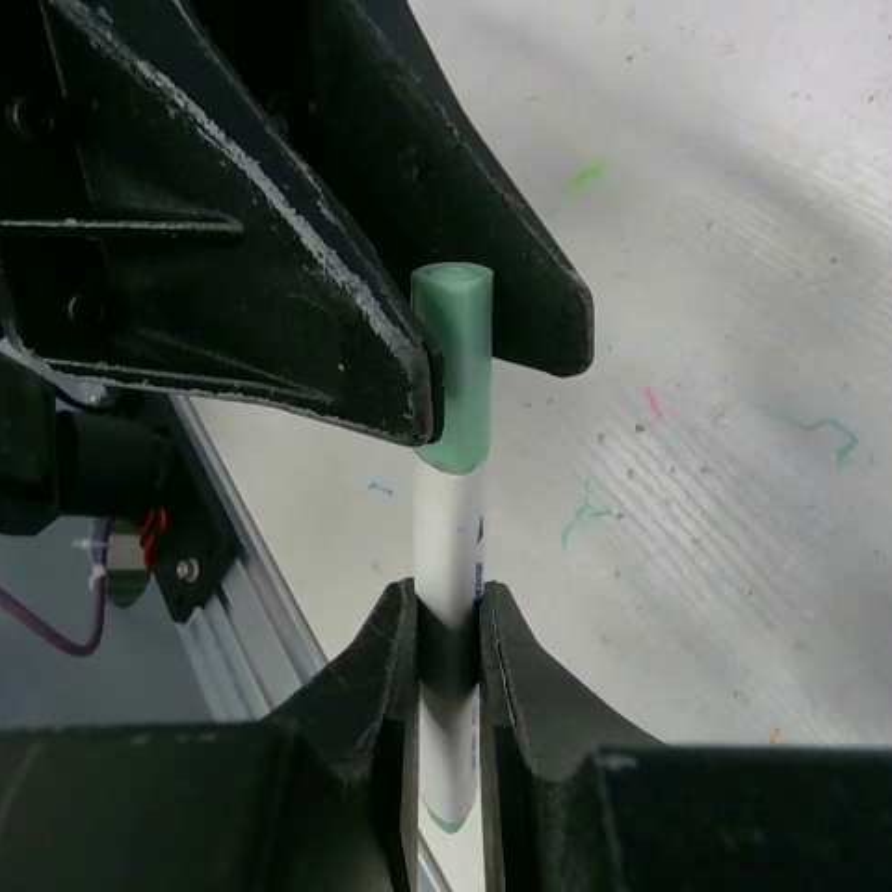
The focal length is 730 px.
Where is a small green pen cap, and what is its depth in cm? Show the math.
Position in the image: (448, 292)
Edge pixels: (451, 262), (451, 472)
Apparent size = 472 - 262 = 210 px
Actual size ~ 3.2 cm
Depth = focal length * actual size / apparent size = 730 * 3.2 / 210 = 11.1 cm
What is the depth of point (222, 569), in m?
0.41
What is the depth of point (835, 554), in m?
0.21
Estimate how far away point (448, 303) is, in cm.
10.2
